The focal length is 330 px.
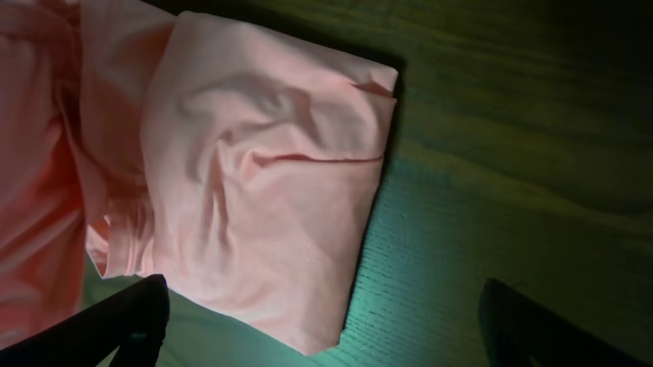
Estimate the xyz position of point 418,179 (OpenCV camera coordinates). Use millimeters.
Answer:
(63, -1, 217)

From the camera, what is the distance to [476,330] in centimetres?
22.6

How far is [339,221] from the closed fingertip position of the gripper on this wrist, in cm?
10.9

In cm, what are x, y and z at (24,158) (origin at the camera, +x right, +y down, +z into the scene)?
(-20.2, -1.6, 22.2)

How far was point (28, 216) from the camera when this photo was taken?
0.716 feet

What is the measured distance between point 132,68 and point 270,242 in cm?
16.0

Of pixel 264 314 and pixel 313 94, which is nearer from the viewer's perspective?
pixel 313 94

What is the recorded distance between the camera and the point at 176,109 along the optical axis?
0.711 feet

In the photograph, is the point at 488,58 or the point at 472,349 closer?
the point at 488,58

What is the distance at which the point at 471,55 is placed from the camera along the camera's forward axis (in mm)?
193

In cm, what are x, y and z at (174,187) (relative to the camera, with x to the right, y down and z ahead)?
(-10.6, 0.4, 23.6)

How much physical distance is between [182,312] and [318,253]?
18.0cm

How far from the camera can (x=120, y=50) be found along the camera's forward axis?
0.23 m

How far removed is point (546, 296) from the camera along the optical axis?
0.683 feet

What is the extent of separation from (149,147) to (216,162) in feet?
0.17

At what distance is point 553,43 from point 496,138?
58 mm

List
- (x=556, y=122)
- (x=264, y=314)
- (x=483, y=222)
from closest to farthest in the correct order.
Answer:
(x=556, y=122), (x=483, y=222), (x=264, y=314)

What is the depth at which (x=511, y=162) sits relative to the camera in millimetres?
199

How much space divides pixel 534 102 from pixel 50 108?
12.71 inches

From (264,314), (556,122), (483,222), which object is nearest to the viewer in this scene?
(556,122)

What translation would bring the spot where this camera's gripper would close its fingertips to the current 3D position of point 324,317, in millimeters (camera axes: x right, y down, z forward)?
(1, 59, 134)

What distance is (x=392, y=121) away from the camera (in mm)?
215

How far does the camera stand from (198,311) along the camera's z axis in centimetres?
30.1

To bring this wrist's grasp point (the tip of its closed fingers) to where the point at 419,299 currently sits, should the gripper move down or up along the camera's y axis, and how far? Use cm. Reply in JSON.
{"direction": "down", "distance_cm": 4.8}

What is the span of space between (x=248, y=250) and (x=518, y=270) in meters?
0.18

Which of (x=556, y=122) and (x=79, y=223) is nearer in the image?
(x=556, y=122)

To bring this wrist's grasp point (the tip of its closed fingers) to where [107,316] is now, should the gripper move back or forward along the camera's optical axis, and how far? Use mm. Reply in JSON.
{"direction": "back", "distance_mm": 25}
